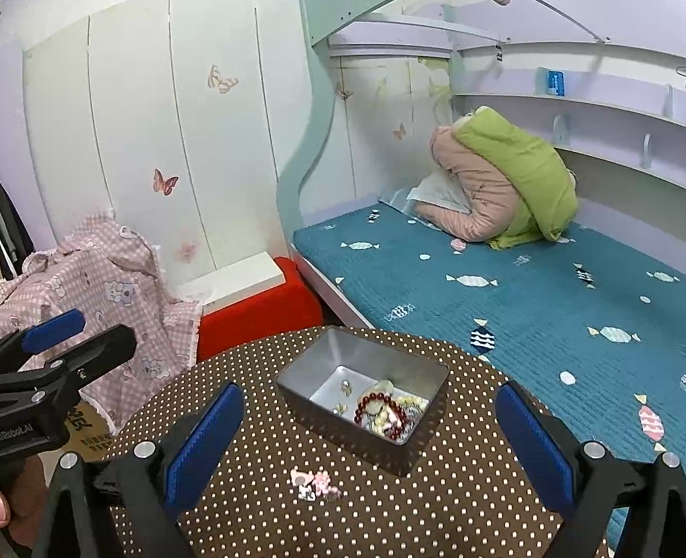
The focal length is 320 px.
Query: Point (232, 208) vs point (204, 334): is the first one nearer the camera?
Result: No
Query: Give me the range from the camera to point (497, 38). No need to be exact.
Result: About 112 cm
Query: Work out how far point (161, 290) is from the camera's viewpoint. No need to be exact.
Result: About 114 cm
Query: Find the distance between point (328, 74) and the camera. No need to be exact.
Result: About 130 cm
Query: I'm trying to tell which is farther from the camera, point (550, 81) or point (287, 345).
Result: Point (550, 81)
